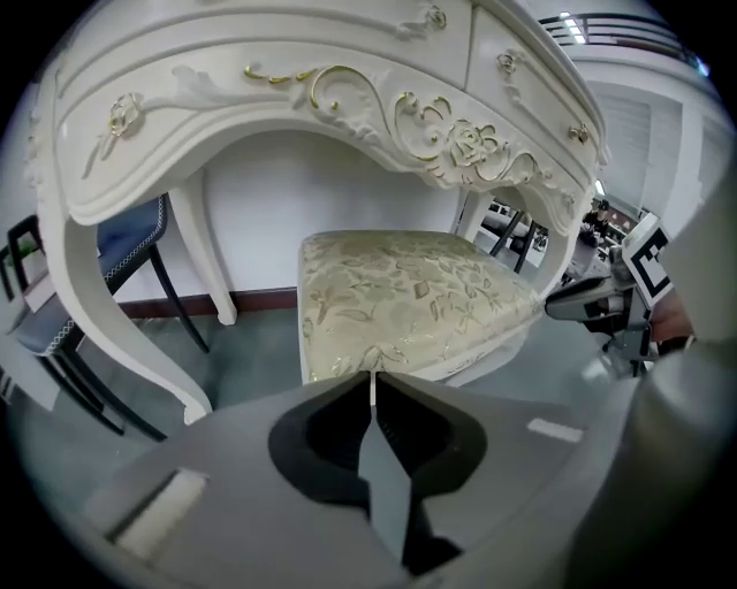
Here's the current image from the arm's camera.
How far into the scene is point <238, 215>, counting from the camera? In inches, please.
16 in
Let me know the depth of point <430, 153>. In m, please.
0.11 m
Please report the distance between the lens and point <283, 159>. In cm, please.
37 cm
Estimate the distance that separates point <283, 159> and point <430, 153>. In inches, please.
18 in
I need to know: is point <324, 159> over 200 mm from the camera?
Yes
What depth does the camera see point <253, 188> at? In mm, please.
389 mm
